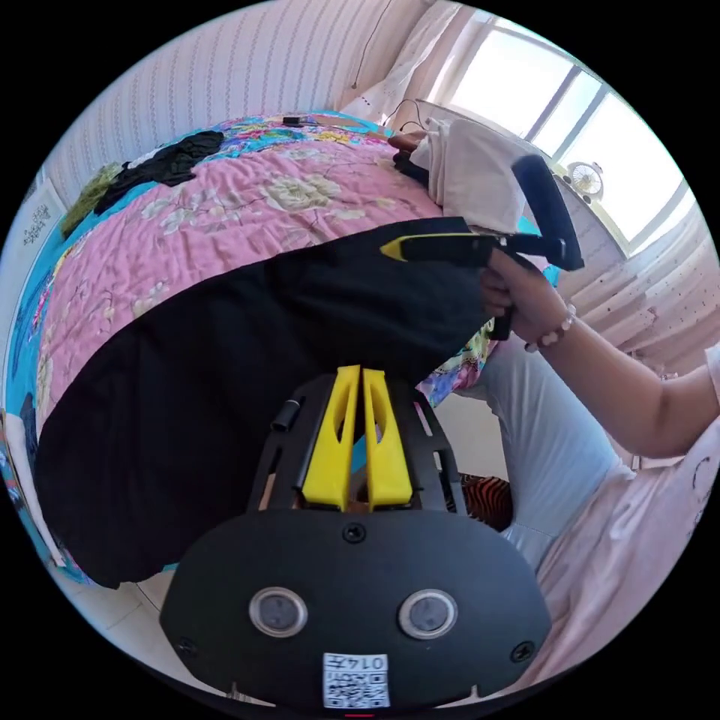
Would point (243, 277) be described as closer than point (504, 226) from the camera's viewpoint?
Yes

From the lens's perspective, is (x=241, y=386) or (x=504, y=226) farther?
(x=504, y=226)

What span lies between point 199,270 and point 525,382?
2.523 feet

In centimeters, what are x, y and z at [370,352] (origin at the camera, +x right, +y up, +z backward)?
(0.9, 2.0, -30.6)

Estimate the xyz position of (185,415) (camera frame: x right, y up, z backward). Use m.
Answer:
(-0.242, -0.065, -0.218)

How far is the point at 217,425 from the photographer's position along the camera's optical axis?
0.761 ft

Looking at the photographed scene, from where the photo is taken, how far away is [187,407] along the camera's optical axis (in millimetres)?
222

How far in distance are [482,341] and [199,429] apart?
58.1 cm

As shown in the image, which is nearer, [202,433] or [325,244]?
[202,433]

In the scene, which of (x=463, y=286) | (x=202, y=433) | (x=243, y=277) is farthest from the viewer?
(x=463, y=286)

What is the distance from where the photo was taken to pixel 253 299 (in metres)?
0.293

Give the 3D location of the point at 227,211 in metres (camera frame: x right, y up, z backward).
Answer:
(-0.359, 0.406, -0.389)

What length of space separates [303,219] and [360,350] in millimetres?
366

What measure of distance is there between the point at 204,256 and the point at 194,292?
0.130 meters

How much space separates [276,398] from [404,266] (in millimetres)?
328

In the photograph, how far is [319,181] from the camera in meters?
0.492

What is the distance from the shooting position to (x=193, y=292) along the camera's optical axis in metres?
0.271

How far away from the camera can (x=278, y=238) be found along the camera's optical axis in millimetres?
380

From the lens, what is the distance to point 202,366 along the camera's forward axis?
0.804 ft

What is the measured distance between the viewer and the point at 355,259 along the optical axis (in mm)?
364

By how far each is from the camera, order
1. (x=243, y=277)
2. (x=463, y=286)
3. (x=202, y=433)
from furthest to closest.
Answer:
1. (x=463, y=286)
2. (x=243, y=277)
3. (x=202, y=433)

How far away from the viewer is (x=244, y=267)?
0.318 metres

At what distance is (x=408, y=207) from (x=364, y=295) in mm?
414
